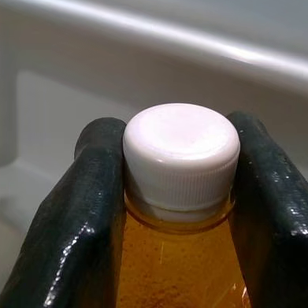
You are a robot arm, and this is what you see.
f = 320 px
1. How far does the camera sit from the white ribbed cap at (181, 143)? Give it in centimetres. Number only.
7.3
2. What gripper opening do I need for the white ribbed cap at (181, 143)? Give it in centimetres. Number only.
2.5
